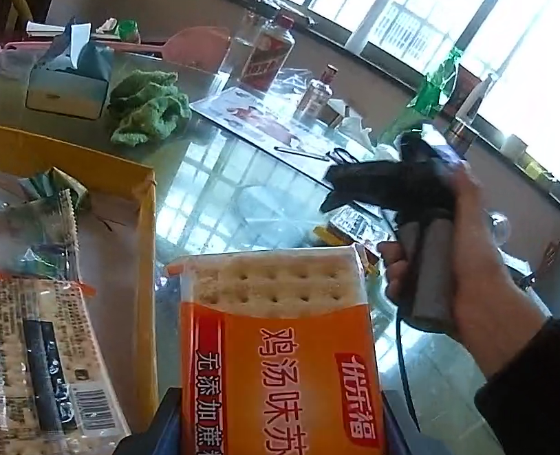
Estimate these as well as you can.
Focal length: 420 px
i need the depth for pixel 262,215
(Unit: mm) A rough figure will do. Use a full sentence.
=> In camera coordinates, pixel 262,215 has a depth of 446 mm.
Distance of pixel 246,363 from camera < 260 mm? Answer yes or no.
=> yes
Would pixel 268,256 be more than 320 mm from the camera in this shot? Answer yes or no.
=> no
